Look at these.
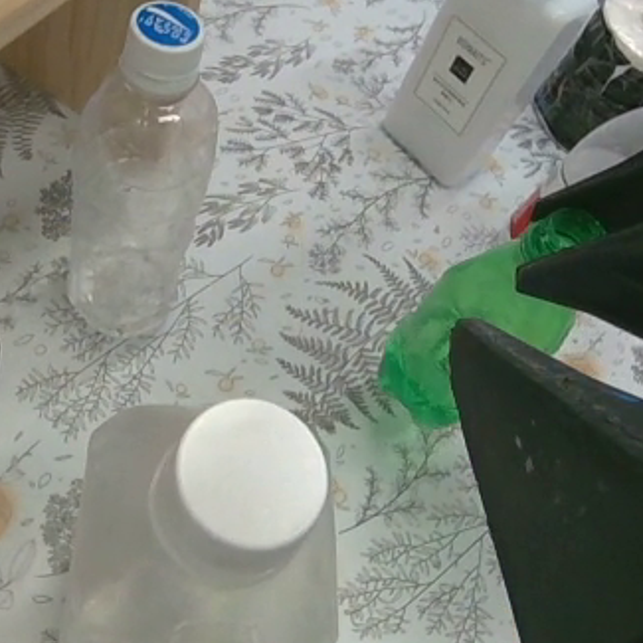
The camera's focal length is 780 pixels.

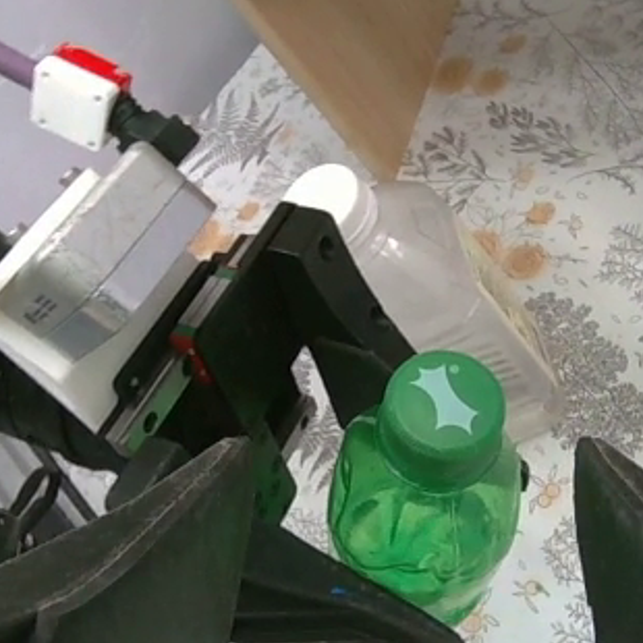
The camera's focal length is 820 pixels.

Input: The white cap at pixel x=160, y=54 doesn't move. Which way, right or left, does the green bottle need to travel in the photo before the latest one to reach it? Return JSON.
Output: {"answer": "left"}
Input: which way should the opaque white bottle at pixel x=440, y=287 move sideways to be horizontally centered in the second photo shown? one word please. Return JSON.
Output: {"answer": "left"}
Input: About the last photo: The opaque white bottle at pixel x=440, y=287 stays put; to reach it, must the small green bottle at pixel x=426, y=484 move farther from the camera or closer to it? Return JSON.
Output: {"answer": "farther"}
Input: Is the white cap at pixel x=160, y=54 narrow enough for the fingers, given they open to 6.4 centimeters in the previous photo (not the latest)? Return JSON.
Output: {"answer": true}
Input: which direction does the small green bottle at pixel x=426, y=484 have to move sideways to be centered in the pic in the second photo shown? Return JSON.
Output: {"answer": "left"}
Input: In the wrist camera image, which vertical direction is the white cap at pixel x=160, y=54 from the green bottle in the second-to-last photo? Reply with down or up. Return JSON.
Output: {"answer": "up"}
